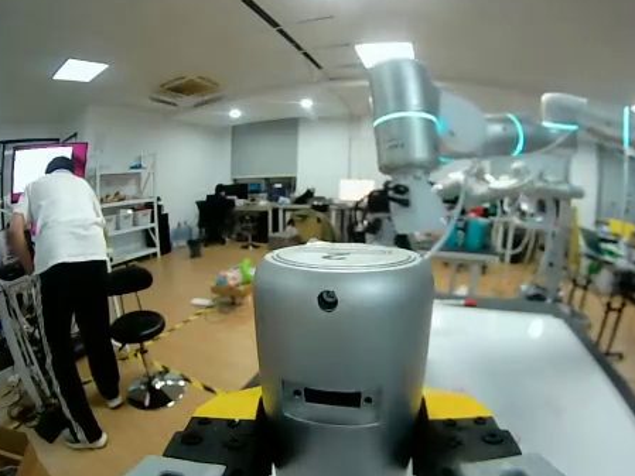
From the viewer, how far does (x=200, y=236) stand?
18.431 feet

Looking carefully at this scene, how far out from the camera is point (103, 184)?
3.775 meters

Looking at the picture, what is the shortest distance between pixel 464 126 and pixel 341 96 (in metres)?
4.334

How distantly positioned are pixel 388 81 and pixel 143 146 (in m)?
5.134

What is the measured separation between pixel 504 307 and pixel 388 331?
79.3cm

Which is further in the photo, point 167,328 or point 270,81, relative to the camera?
point 270,81

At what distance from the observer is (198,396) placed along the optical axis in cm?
138.5

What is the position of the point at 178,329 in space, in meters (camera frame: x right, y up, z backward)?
(-1.142, -0.717, -2.171)

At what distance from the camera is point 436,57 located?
107.69 inches

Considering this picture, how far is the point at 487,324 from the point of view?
1.926ft

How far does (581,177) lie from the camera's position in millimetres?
3352

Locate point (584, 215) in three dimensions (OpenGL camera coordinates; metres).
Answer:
(4.236, 0.479, -3.379)

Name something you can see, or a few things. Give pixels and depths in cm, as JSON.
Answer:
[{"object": "probe", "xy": [341, 380], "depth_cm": 6.7}]

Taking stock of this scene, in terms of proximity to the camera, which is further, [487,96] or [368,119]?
[368,119]

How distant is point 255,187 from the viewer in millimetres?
5789

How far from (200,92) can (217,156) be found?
196.6cm

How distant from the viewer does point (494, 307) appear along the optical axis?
0.679m

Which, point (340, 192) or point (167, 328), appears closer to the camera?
point (167, 328)
